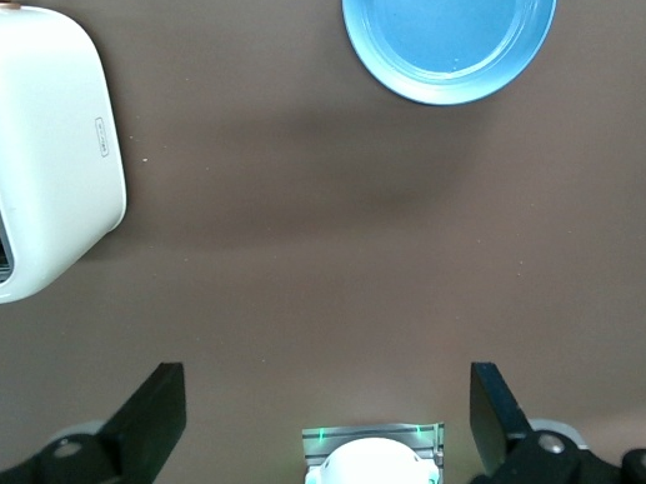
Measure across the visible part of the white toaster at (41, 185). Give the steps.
Actual size ≈ 24.1 cm
Endpoints: (41, 9), (41, 288)
Apparent size = 288 − 9 = 279 px
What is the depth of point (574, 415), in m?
0.664
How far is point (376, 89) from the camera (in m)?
0.495
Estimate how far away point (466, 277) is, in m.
0.579
